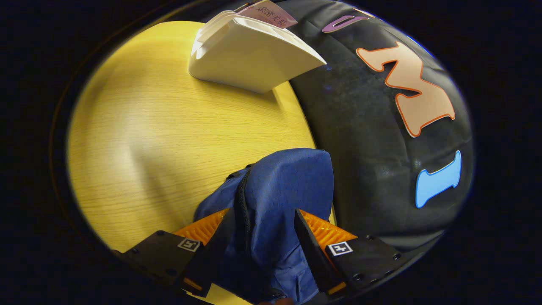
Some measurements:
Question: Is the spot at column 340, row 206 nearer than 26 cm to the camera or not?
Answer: No

